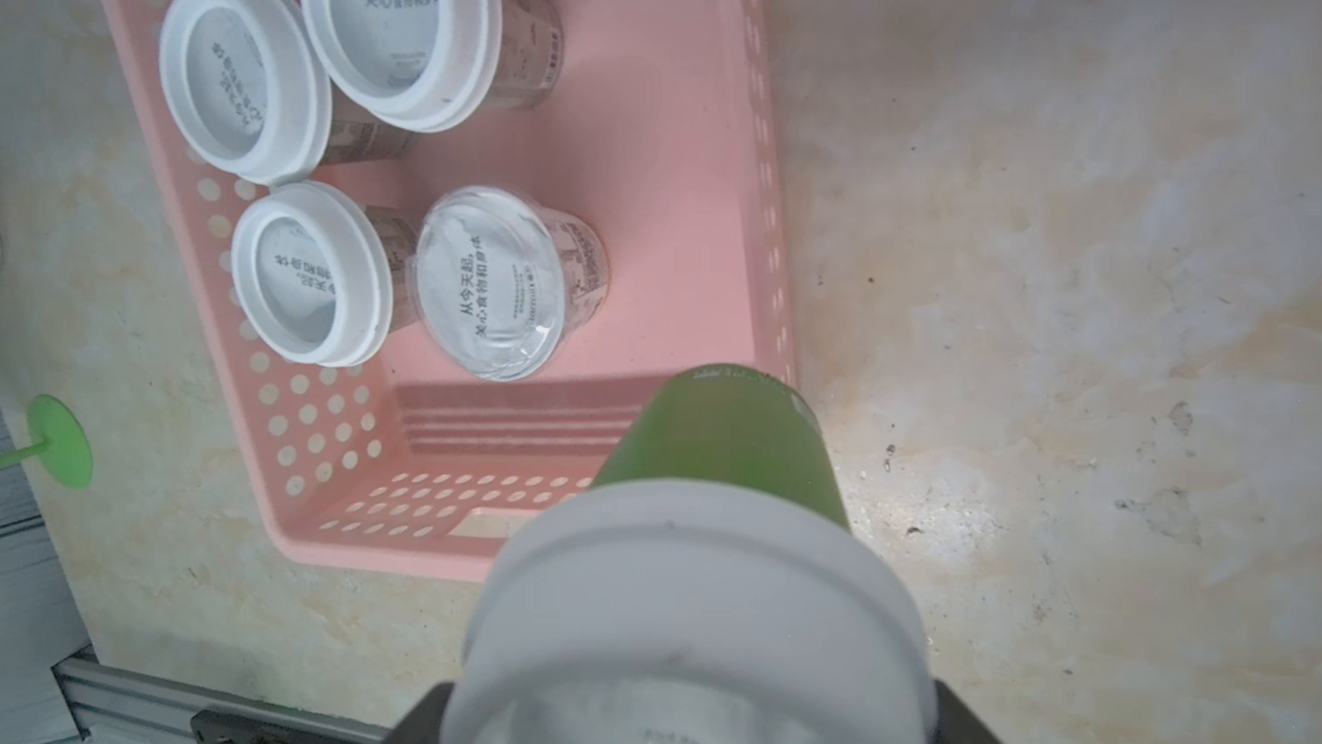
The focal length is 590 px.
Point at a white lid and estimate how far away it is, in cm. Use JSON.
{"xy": [400, 2], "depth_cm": 20.0}
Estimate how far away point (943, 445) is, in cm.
25.1
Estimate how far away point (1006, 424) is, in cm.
24.0
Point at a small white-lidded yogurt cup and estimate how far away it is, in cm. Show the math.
Position in the image: (511, 261)
Edge pixels: (435, 203), (562, 335)
Span in the image = √((562 - 435)² + (335 - 203)²) = 183 px
True span ≈ 7.1 cm
Depth = focal length · true span / span in the image = 590 · 7.1 / 183 = 22.9 cm
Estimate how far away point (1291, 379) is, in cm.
20.5
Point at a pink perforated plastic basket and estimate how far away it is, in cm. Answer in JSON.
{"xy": [389, 447], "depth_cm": 32.9}
